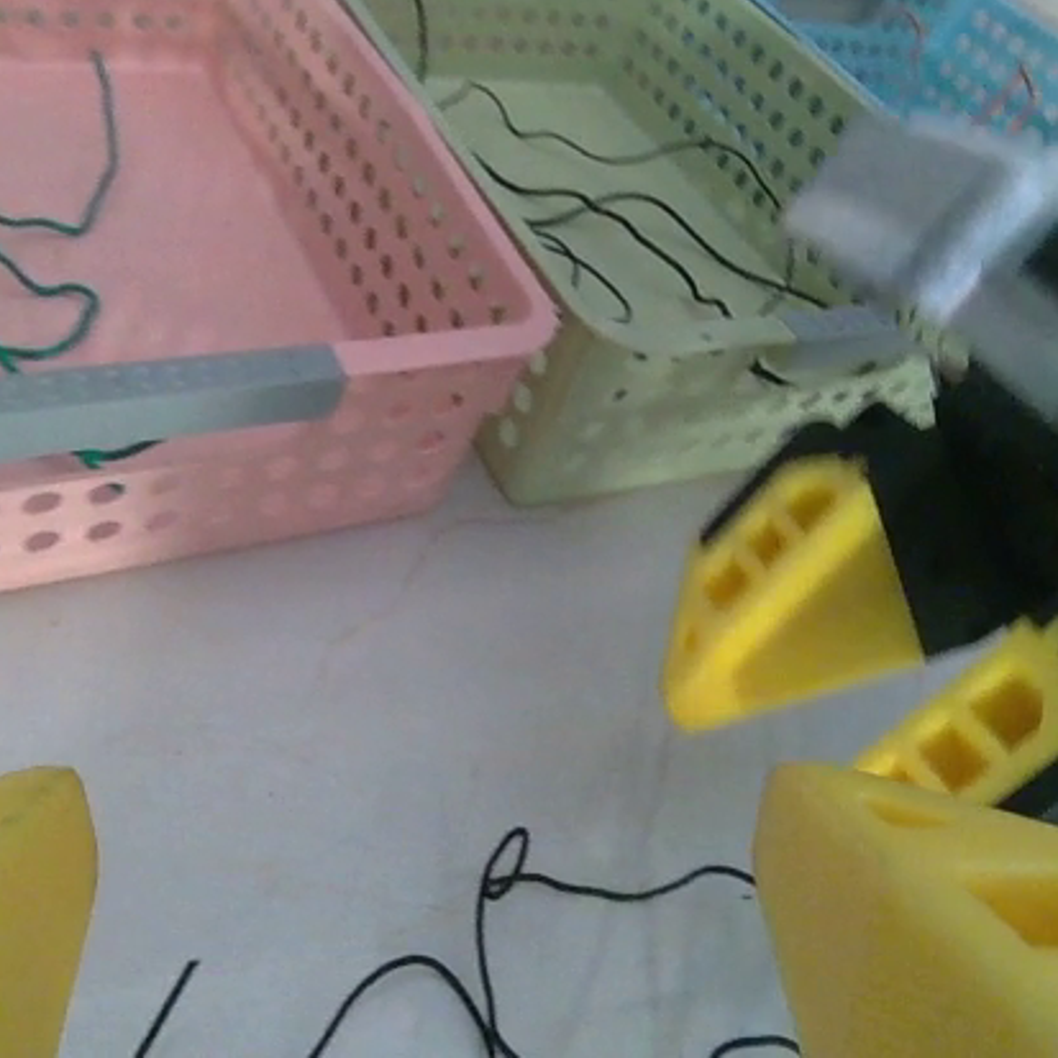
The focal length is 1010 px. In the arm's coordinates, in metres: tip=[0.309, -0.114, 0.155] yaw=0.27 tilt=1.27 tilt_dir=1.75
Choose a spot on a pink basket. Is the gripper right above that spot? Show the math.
Pink basket: at (295, 231)
Going straight down, the gripper lands: below the picture
Error right in the picture ~ -0.014 m
Error up in the picture ~ 0.289 m
Picture right, in the arm's axes = (cos(yaw), sin(yaw)) = (cos(0.27), sin(0.27)) = (0.964, 0.267)
Picture up, in the arm's axes = (-sin(yaw), cos(yaw)) = (-0.267, 0.964)
Move = error right * picture right + error up * picture up = -0.014 * (0.964, 0.267) + 0.289 * (-0.267, 0.964) = (-0.091, 0.275) m
Target = tip + move = (0.309, -0.114) + (-0.091, 0.275) = (0.218, 0.161) m
Distance to move = sqrt((-0.091)**2 + 0.275**2) = 0.290 m
Lined up (within 0.02 m)? 0.290 >= 0.02, so no
